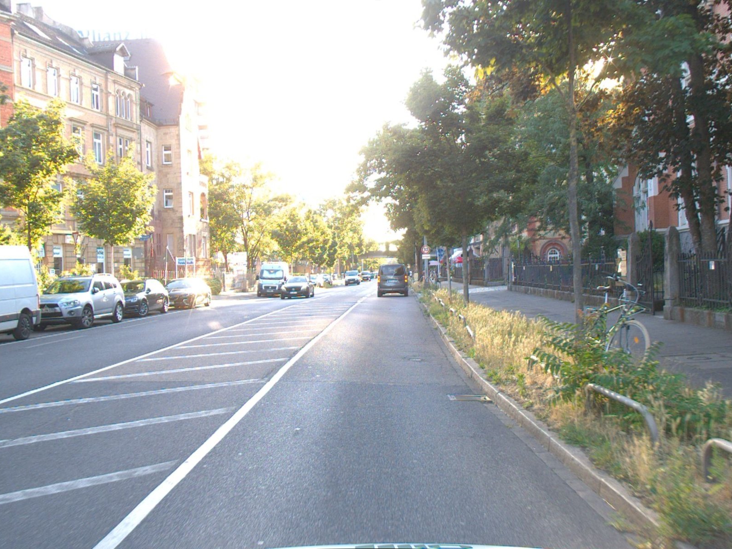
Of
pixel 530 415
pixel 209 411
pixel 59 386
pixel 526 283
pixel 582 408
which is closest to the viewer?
pixel 582 408

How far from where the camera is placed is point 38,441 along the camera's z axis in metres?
6.82

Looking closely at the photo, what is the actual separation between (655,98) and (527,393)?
8.98 meters

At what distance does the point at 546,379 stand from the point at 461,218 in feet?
42.0

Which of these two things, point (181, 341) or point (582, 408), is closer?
point (582, 408)

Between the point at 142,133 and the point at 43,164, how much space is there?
35484 millimetres

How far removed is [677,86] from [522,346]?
5592mm

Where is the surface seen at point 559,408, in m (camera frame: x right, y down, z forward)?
(1.93, 1.27, 7.35)

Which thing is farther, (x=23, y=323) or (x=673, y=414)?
(x=23, y=323)

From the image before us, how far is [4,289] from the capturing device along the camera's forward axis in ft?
62.4

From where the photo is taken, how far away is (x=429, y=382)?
35.8 ft

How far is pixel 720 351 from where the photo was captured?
10713 millimetres

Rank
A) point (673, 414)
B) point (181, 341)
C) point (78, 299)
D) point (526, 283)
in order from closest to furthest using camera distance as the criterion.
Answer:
1. point (673, 414)
2. point (181, 341)
3. point (78, 299)
4. point (526, 283)

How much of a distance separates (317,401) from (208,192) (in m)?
63.9

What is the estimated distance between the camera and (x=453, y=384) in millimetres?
10392

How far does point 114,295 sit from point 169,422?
65.2ft

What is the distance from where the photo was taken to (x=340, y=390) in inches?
386

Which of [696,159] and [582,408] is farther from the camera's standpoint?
[696,159]

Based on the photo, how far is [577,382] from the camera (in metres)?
6.94

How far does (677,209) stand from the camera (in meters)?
14.5

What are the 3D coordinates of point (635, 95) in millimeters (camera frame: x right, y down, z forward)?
(5773, -3647, 15729)

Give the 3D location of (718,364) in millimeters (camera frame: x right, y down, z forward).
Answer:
(4553, 1108, 9482)

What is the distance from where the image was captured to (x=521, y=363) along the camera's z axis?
1008 cm
